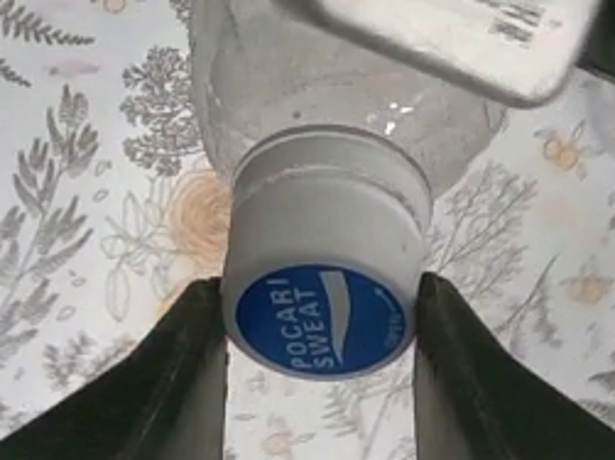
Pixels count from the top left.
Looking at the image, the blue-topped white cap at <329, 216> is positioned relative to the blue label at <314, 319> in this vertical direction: up.
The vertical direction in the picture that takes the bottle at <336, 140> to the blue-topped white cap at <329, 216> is down.
